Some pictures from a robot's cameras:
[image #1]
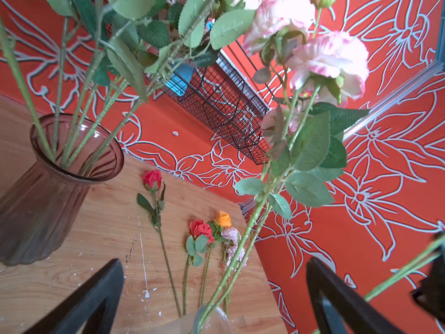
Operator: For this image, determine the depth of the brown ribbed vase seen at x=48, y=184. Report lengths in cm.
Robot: In this image, the depth of the brown ribbed vase seen at x=48, y=184 is roughly 20.7 cm.
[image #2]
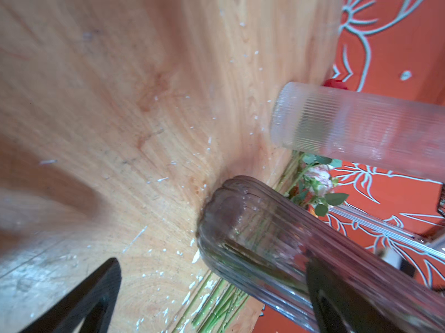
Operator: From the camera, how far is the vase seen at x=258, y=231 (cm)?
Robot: The estimated depth of the vase seen at x=258, y=231 from the camera is 16.6 cm.
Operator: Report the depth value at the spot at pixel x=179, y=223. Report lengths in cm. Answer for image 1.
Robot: The depth at the spot at pixel x=179, y=223 is 58.1 cm.
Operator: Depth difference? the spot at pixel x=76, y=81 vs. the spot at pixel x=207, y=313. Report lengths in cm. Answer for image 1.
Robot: Depth-wise, the spot at pixel x=76, y=81 exceeds the spot at pixel x=207, y=313 by 20.5 cm.
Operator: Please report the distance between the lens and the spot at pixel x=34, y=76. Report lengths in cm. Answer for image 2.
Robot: The picture puts the spot at pixel x=34, y=76 at a depth of 6.7 cm.
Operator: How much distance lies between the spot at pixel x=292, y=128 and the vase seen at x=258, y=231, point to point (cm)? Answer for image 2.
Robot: Straight-line distance, the spot at pixel x=292, y=128 to the vase seen at x=258, y=231: 14.2 cm.
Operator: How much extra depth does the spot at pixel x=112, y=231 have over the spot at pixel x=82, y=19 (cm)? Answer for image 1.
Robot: The extra depth of the spot at pixel x=112, y=231 over the spot at pixel x=82, y=19 is 23.7 cm.
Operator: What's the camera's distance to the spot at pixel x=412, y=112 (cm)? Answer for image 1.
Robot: In camera coordinates, the spot at pixel x=412, y=112 has a depth of 72.8 cm.
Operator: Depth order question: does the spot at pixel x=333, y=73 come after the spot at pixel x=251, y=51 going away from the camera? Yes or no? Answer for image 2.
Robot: Yes.
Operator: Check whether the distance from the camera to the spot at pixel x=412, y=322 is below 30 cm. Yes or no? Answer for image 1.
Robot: No.
